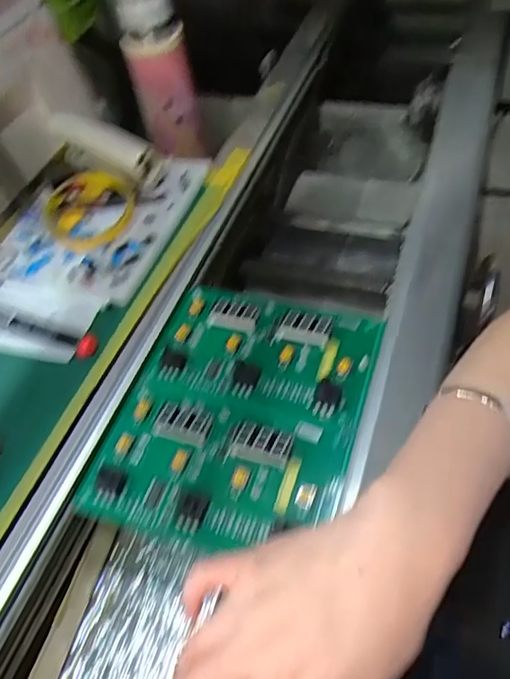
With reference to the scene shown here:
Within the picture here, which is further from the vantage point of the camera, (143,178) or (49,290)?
(143,178)

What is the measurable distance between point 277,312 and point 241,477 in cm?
13.7

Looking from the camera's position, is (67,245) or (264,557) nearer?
(264,557)

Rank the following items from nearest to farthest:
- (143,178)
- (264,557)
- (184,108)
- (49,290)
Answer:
(264,557)
(49,290)
(143,178)
(184,108)

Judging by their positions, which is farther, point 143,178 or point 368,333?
point 143,178

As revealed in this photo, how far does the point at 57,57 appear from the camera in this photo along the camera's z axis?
0.578m

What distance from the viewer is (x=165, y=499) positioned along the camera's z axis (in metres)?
0.340

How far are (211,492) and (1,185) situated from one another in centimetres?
35.0

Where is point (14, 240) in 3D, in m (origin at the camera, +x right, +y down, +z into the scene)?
(-0.223, -0.092, 0.488)

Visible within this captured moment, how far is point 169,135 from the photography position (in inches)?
25.66

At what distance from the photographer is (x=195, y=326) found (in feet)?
1.390

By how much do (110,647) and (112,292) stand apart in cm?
26.8

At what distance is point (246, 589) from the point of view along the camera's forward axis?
237mm

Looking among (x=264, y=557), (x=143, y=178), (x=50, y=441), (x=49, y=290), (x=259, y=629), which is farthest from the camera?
(x=143, y=178)

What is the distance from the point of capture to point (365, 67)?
81.8cm

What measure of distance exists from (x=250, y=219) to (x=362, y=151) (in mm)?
244

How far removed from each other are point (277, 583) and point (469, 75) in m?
0.562

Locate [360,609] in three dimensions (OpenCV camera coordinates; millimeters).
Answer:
(43, 111, 215)

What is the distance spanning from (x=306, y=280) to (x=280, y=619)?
1.222ft

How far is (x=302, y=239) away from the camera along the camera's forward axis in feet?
1.958

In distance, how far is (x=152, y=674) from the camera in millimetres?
364

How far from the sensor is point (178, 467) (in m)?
0.352

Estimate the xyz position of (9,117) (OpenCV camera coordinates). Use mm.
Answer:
(-265, -239, 566)
